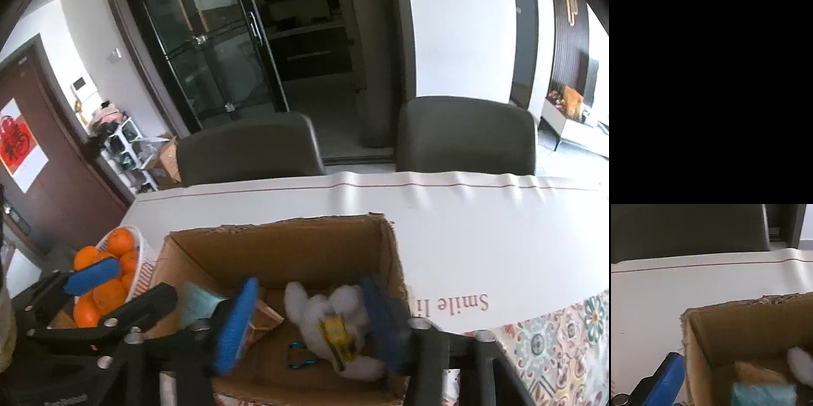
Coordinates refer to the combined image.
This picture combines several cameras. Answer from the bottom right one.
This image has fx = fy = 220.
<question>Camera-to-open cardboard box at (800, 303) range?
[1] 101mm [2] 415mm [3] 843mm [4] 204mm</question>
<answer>[4]</answer>
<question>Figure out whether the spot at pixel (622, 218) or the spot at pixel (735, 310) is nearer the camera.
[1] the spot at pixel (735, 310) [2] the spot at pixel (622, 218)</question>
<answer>[1]</answer>
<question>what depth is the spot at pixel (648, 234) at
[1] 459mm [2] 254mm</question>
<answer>[1]</answer>
